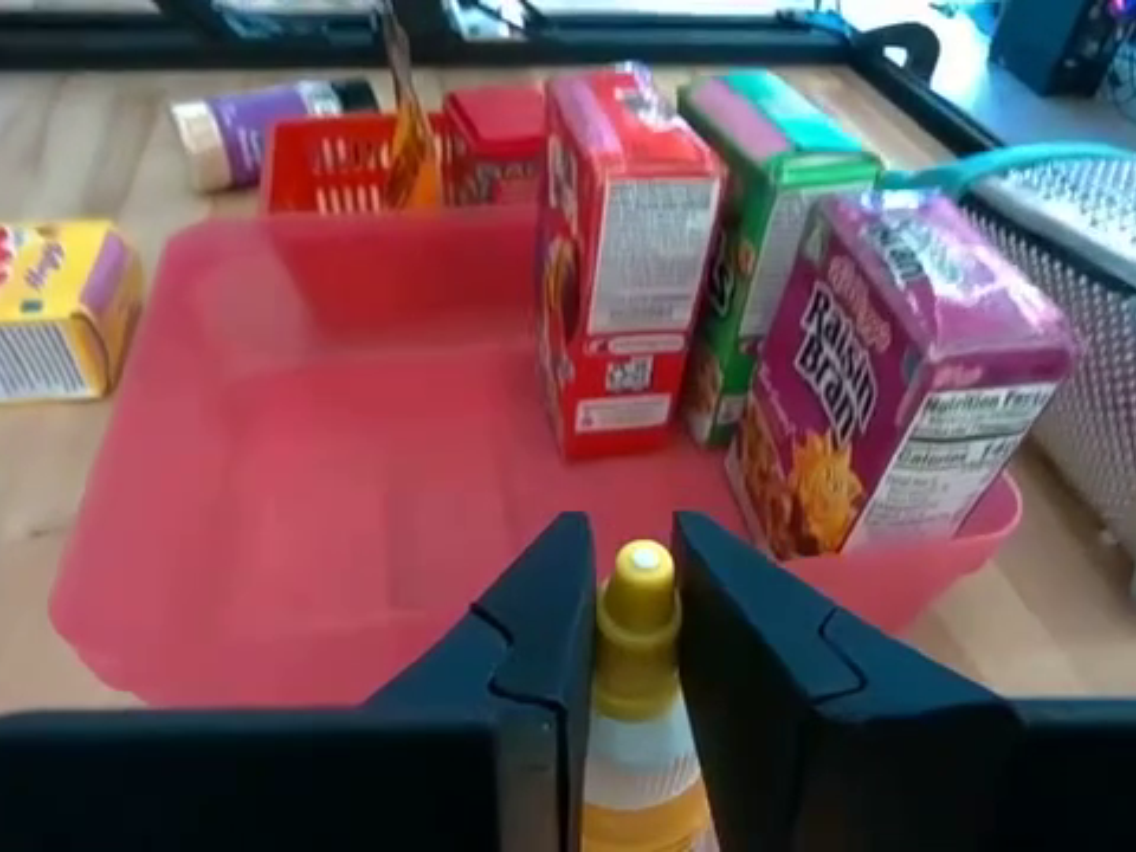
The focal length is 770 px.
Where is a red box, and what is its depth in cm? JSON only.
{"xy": [633, 178], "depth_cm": 22.5}
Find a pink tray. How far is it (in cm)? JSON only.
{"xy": [327, 481], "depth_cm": 28.9}
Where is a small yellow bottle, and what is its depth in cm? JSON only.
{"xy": [642, 789], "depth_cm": 10.5}
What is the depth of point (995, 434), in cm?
19.1
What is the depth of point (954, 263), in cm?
18.8
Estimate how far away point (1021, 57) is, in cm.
304.4
